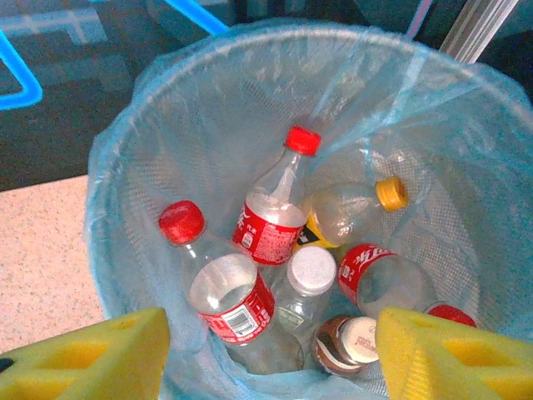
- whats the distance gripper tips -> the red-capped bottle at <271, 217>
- Around 8.2 in, I'd say.
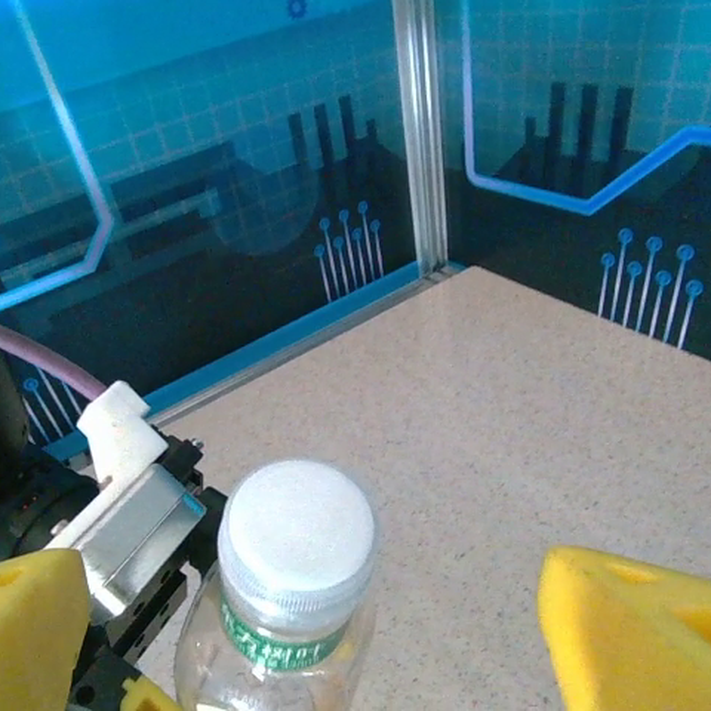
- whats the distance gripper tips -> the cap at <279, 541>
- Around 1.9 in, I'd say.
